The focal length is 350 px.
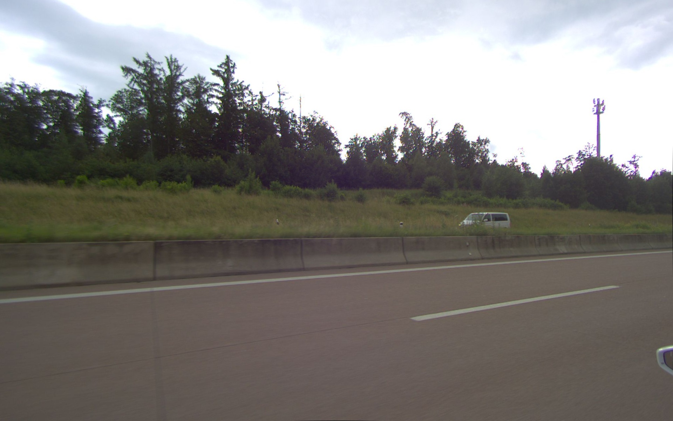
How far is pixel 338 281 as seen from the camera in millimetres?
7416

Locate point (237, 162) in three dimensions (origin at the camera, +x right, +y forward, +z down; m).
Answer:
(-19.94, 68.00, -9.60)

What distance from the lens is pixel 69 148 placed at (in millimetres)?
59301

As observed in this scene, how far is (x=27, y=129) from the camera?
73.4 m

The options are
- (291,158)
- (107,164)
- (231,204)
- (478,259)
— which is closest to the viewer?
(478,259)

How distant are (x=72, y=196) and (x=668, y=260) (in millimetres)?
37190

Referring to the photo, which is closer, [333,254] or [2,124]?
[333,254]

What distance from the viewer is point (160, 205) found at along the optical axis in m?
30.3

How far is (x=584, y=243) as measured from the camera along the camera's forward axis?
53.5 ft

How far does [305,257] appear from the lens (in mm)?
9322

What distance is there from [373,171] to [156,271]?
65188 mm

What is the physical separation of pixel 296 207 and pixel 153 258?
3008 cm

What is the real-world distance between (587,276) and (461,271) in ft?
10.1

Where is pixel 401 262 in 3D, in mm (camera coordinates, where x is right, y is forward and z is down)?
(1906, 10604, 1450)

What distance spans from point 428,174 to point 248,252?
6155 centimetres

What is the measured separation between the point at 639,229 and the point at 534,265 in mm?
14621

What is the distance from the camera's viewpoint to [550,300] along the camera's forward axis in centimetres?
618

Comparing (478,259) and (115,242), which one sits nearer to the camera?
(115,242)

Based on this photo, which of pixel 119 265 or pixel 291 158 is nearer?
pixel 119 265

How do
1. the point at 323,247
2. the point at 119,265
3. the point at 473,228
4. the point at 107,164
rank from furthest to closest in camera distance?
1. the point at 107,164
2. the point at 473,228
3. the point at 323,247
4. the point at 119,265

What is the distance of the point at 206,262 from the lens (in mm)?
8080

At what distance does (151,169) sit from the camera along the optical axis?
5210cm

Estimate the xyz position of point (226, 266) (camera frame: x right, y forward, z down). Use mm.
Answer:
(-2682, 8214, 1225)
